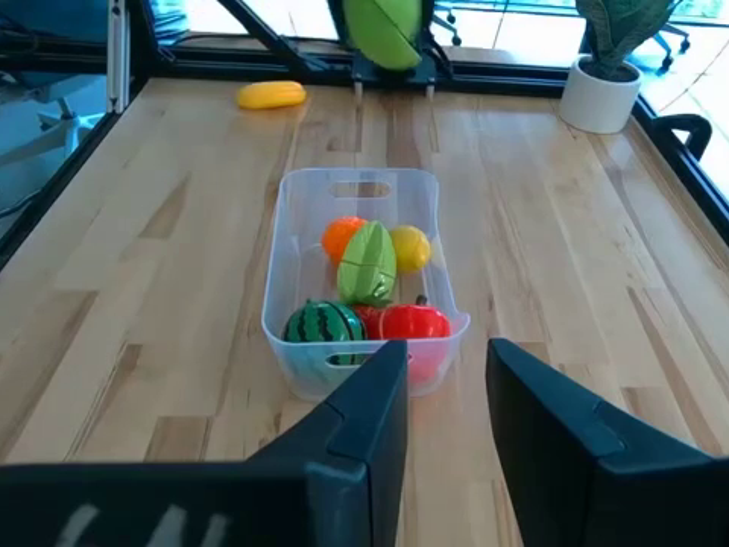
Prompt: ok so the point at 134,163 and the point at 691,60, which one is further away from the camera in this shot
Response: the point at 691,60

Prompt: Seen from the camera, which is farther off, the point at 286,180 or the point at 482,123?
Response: the point at 482,123

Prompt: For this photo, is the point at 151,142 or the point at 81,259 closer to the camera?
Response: the point at 81,259

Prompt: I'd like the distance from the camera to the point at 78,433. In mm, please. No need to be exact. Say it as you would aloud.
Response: three hundred forty-seven millimetres

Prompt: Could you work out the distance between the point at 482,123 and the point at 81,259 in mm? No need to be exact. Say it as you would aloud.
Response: five hundred five millimetres

